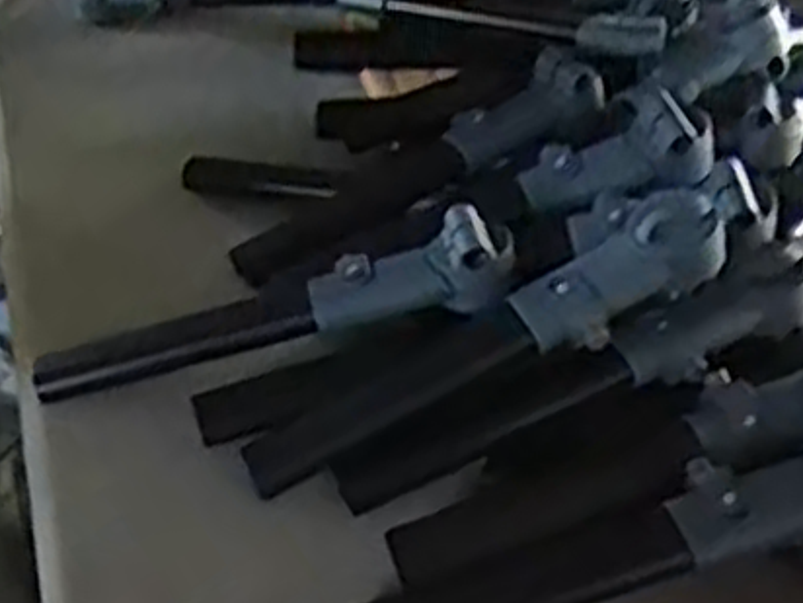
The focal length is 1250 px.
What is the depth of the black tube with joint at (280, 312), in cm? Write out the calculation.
Opposite edges: (44, 404), (510, 232)
True span ≈ 39.6 cm
Span in the image = √((510 - 44)² + (404 - 232)²) = 497 px
Depth = focal length × true span / span in the image = 1250 × 39.6 / 497 = 99.6 cm
